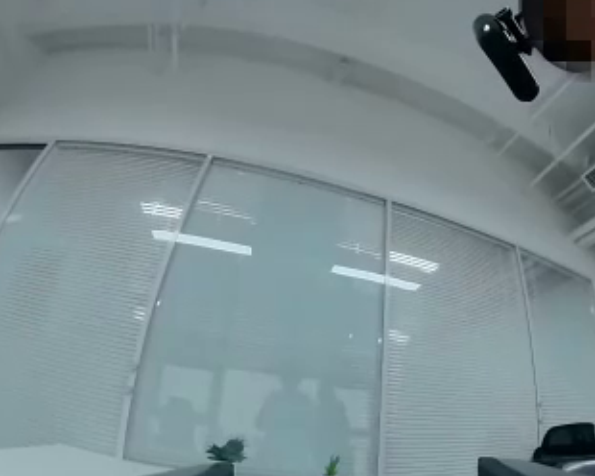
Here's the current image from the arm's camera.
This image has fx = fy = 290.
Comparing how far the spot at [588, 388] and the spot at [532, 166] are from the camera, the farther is the spot at [532, 166].
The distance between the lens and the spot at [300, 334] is 4.0 feet.
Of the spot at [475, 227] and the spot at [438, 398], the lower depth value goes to the spot at [438, 398].
